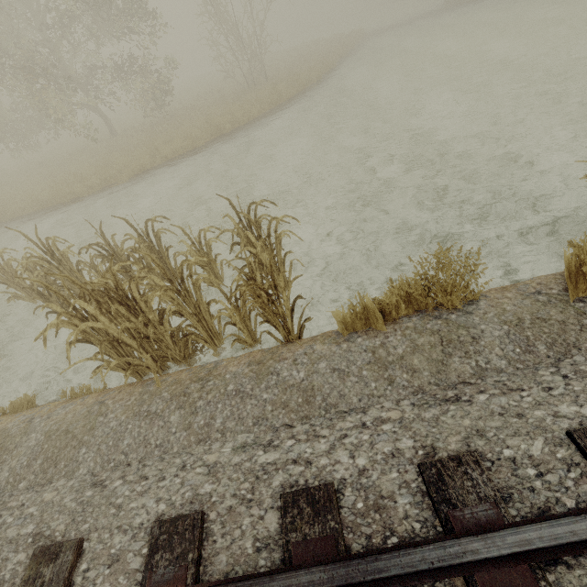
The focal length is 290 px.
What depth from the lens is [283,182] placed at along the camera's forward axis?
868 centimetres

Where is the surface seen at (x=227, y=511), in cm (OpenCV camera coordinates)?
(-48, 160, 215)

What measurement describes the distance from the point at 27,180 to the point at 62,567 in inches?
856

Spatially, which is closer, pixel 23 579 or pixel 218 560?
pixel 218 560

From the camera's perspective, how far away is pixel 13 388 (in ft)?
17.0

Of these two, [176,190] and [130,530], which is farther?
[176,190]

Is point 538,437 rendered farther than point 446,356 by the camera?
No

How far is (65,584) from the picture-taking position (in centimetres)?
205

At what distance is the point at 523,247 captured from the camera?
4.50 metres

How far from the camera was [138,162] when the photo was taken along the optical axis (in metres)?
13.2

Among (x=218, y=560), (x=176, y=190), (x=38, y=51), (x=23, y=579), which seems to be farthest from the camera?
(x=38, y=51)

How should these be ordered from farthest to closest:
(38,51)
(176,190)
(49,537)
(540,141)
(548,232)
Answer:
(38,51), (176,190), (540,141), (548,232), (49,537)

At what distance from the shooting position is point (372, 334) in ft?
10.5

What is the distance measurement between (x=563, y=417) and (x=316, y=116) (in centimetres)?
1379

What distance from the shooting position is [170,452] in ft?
9.05

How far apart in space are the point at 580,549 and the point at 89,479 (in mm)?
3635

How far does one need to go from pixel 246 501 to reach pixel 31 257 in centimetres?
542

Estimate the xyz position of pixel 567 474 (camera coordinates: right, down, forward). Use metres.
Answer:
(1.70, 1.12, 1.82)

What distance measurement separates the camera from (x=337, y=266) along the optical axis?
17.5 feet

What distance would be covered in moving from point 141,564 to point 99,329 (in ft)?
8.63

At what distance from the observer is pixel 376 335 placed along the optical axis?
124 inches

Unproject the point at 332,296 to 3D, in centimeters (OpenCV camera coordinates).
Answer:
(64, 5, 481)
